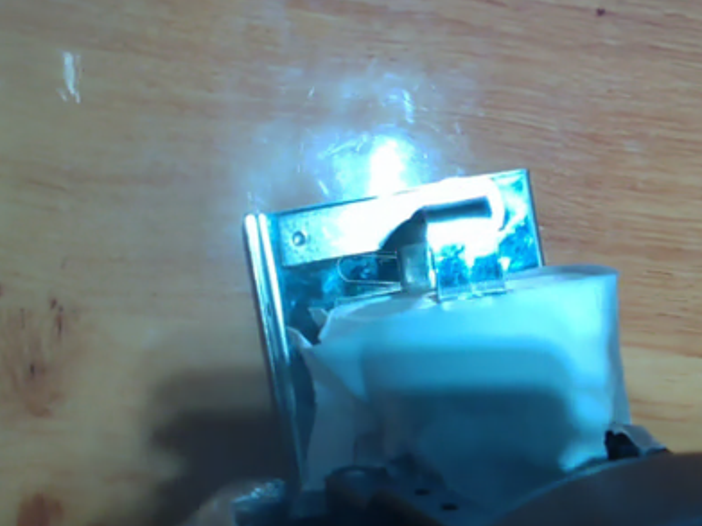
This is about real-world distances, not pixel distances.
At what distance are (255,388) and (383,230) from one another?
71mm

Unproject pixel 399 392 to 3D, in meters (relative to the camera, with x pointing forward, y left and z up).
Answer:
(0.174, -0.010, -0.028)

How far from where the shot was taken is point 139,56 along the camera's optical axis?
285 millimetres

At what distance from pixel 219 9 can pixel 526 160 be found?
12.2 centimetres

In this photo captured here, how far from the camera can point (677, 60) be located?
11.74 inches

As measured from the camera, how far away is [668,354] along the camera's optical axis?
0.970ft

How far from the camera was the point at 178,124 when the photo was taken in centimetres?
28.5

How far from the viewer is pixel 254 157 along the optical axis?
286 millimetres

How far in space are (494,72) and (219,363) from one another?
14.3cm

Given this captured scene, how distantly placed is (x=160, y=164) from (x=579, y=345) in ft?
0.547

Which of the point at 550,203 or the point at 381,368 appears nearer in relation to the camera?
the point at 381,368

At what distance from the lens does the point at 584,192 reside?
0.967ft

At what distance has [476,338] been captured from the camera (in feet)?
0.570

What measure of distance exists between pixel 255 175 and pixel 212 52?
0.045 metres

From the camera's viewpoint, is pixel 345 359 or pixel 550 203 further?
pixel 550 203

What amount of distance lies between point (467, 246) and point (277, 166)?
0.239ft

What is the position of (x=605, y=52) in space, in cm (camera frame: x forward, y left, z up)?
(29.6, -9.3, 7.6)

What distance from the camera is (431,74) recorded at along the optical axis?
11.48 inches

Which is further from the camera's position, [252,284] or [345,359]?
[252,284]

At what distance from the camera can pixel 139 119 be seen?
0.284m

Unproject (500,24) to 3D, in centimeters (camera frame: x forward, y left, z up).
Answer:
(29.4, -5.4, 8.6)
